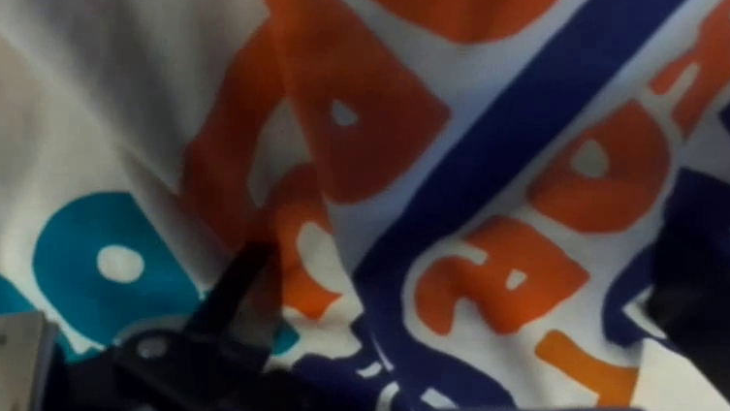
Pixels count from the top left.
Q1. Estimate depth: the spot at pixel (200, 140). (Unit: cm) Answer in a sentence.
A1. Seen from the camera, the spot at pixel (200, 140) lies at a depth of 14.5cm.

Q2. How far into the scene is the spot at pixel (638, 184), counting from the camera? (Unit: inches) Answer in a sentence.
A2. The spot at pixel (638, 184) has a depth from the camera of 5.9in.

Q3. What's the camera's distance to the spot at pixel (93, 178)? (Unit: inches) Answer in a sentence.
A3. The camera is separated from the spot at pixel (93, 178) by 5.8in.

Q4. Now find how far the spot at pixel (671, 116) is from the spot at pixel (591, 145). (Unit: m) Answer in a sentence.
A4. A string stretched from the spot at pixel (591, 145) to the spot at pixel (671, 116) would measure 0.016m.

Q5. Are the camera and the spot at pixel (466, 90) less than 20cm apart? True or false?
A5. true

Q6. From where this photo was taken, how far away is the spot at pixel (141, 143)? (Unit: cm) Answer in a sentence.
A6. The distance from the camera to the spot at pixel (141, 143) is 14.2cm.

